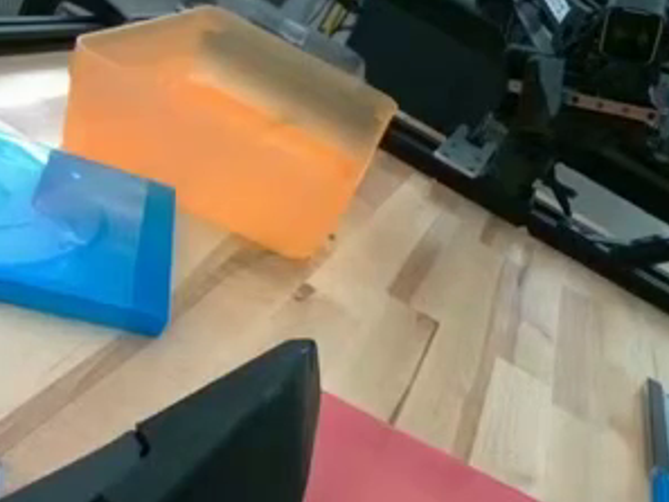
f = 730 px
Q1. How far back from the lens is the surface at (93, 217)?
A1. 35 cm

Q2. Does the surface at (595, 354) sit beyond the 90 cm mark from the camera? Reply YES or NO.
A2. NO

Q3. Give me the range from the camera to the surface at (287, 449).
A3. 9 cm

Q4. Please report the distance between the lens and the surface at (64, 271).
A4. 31 cm

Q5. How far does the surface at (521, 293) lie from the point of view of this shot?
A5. 46 cm

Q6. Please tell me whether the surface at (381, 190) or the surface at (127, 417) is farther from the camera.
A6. the surface at (381, 190)

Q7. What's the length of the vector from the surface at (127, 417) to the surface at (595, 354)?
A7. 28 cm

